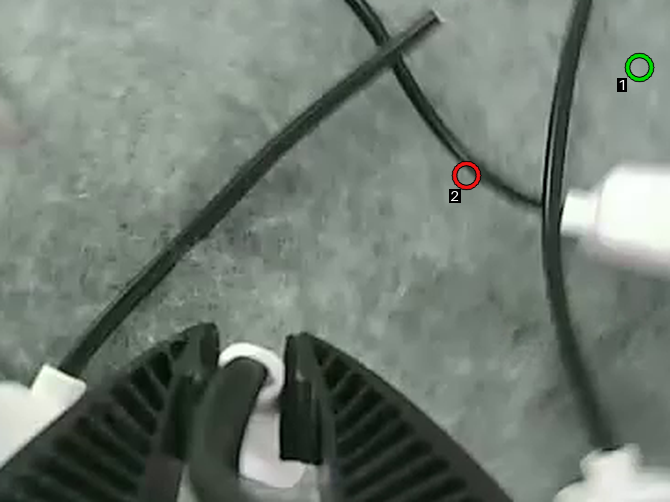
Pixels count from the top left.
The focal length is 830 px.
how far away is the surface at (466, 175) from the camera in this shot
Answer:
0.227 m.
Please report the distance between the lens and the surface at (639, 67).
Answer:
Approximately 0.233 m.
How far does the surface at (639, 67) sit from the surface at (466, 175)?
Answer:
0.057 m
